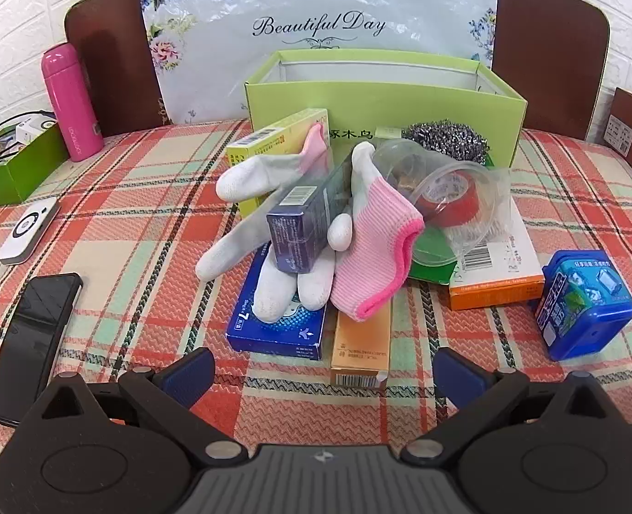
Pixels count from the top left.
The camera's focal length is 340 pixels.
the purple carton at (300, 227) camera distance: 17.9 centimeters.
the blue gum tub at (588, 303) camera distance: 14.7 centimeters.
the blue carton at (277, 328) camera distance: 19.1 centimeters.
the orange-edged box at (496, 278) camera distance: 19.5 centimeters.
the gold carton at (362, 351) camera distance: 17.1 centimeters.
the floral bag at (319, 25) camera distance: 36.6 centimeters.
